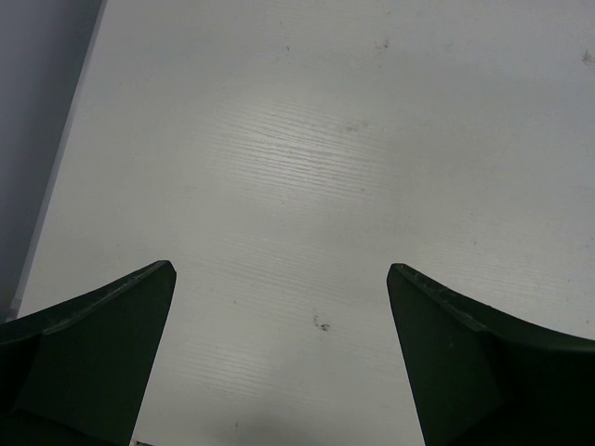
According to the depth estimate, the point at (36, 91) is three hundred sixty-one millimetres from the camera.
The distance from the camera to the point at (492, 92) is three hundred thirty-eight millimetres.
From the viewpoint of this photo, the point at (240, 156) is three hundred forty-one millimetres away.
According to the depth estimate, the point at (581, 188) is three hundred twenty-six millimetres from the camera.
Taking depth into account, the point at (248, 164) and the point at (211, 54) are one hundred seventeen millimetres apart.
